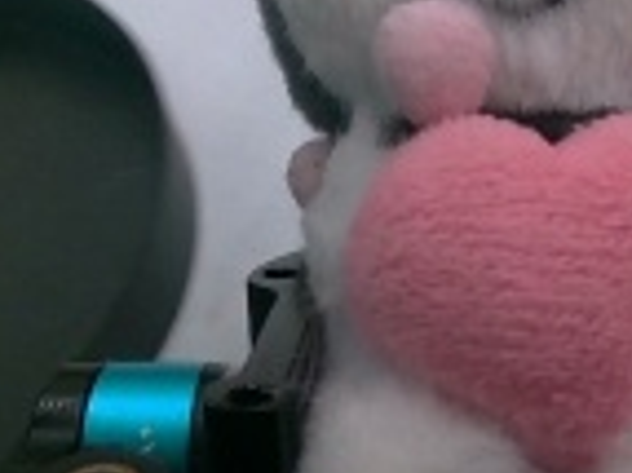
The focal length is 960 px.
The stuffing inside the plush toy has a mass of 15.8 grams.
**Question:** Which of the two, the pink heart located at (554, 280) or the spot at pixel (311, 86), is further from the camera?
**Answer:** Looking at the pink heart located at (554, 280) and the spot at pixel (311, 86), the one further back is the spot at pixel (311, 86).

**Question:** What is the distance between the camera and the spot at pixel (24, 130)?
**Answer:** The z-distance from the camera to the spot at pixel (24, 130) is 27.1 cm.

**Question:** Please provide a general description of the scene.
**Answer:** A fluffy grey-and-white plush toy with a pink heart on its front occupies the right side of the view. A black mechanical part with a shiny blue cylindrical section is at the lower left, and a dark, rounded object stands behind it. The background is pale and plain.

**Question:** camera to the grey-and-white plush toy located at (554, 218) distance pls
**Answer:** From where the picture was taken, the grey-and-white plush toy located at (554, 218) is about 5.2 cm away.

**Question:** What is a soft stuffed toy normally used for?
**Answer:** Play, comfort or decoration

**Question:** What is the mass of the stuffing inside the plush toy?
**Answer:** 15.8 grams

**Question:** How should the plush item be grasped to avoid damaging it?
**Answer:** Gently, with a soft, even squeeze

